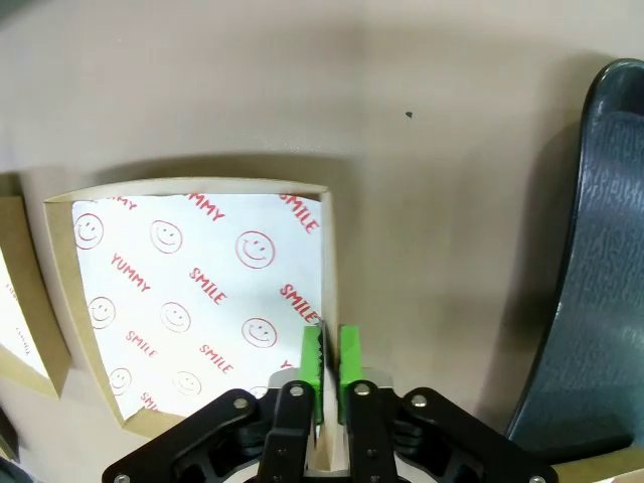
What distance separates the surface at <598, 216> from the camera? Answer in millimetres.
126 millimetres

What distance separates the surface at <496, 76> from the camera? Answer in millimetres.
119 millimetres

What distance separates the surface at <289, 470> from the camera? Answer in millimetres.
70 millimetres

